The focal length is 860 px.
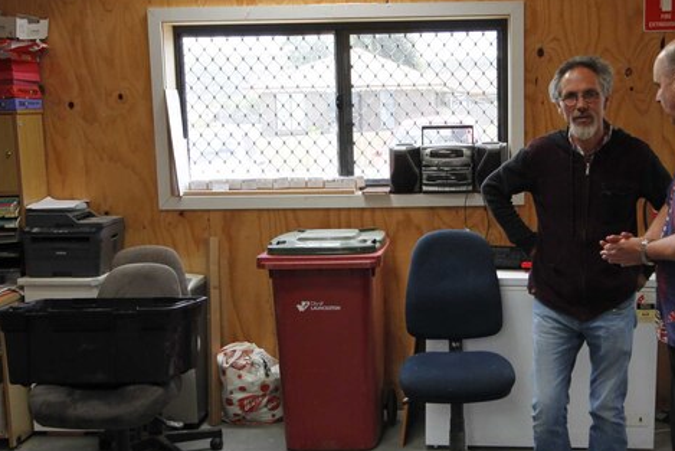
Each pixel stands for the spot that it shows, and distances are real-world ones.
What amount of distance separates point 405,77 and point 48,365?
7.05 feet

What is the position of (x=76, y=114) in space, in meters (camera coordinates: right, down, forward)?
(-1.25, -0.53, 4.33)

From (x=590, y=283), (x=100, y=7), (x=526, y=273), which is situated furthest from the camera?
(x=100, y=7)

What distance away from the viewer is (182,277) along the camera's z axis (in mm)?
3728

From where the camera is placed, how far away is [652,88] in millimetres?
3945

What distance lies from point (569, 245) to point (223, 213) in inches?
78.1

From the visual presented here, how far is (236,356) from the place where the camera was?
4123 mm

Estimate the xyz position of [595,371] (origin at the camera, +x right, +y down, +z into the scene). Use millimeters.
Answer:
(867, 489, 2820)

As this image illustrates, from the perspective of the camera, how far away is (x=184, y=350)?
3106mm

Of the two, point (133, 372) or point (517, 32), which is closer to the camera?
point (133, 372)

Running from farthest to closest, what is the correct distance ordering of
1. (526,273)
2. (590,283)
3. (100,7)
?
1. (100,7)
2. (526,273)
3. (590,283)

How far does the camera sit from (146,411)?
9.76ft

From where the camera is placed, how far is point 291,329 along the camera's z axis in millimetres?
3670

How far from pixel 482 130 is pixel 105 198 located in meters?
1.88

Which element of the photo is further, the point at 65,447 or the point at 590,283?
the point at 65,447

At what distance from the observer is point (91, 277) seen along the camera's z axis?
3.99m

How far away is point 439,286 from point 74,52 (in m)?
2.17

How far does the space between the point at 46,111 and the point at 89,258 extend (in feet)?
2.73

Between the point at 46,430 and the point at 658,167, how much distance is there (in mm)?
2993

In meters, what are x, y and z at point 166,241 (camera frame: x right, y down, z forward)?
(-0.83, 0.08, 4.32)

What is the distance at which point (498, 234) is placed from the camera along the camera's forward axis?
4120mm

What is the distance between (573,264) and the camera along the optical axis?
2776 millimetres
